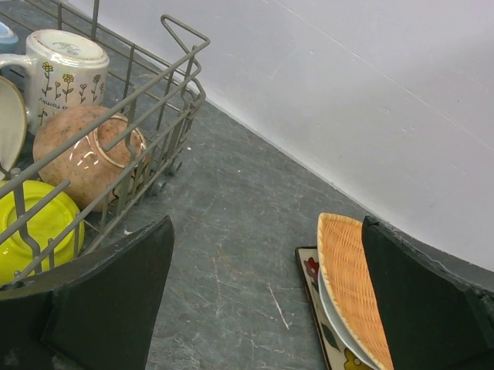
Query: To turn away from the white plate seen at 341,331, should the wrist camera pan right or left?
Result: left
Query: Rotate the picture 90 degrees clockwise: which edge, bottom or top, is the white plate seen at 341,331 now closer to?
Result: bottom
